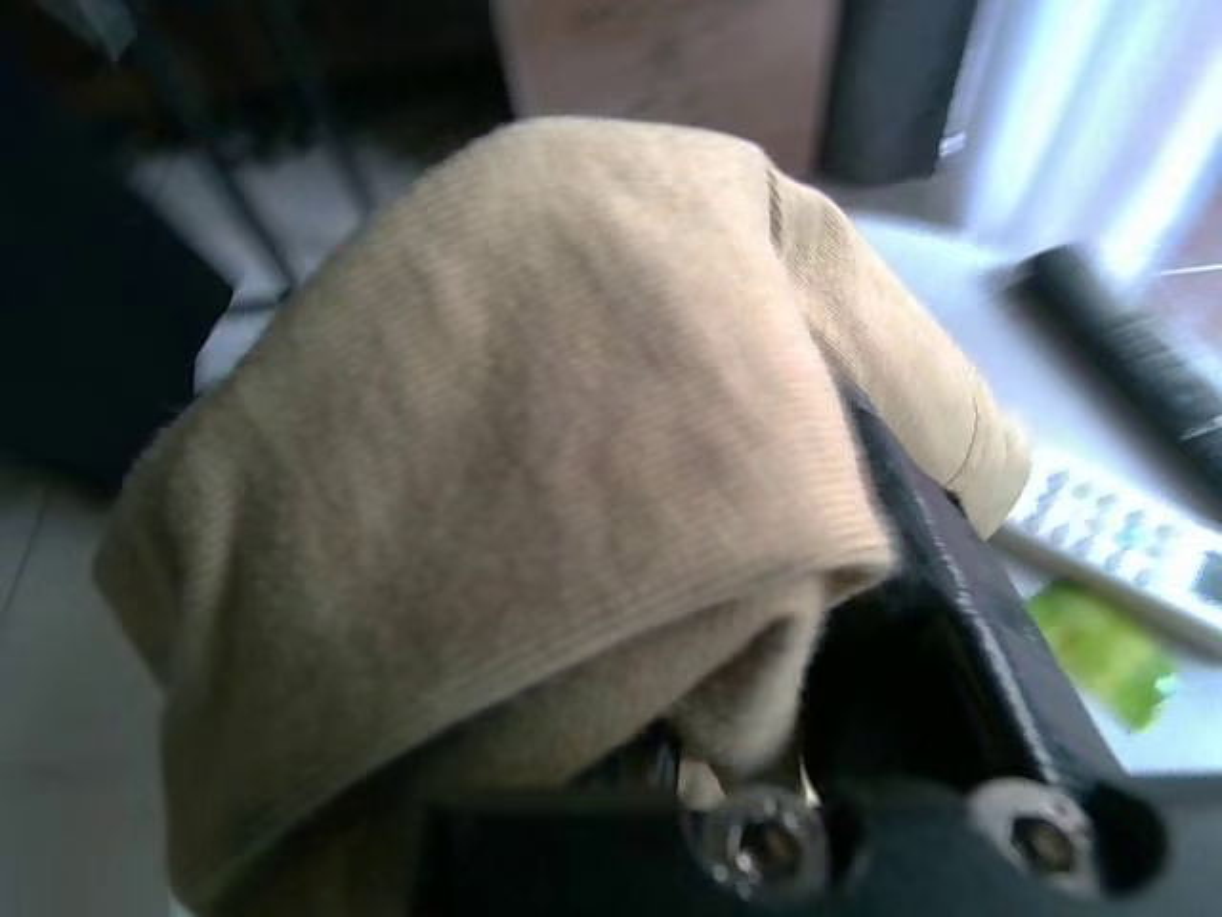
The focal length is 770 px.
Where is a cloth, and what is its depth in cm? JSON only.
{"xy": [497, 404], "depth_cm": 5.8}
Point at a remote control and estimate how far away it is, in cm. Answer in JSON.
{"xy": [1125, 524], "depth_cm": 26.0}
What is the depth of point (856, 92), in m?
0.916
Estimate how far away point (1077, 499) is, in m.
0.268
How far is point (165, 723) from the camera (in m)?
0.075
